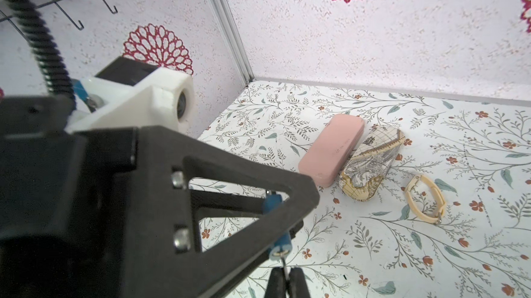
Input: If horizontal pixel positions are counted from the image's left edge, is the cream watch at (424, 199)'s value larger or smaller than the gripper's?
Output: larger
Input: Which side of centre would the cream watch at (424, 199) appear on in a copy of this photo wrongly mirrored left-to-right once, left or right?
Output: left
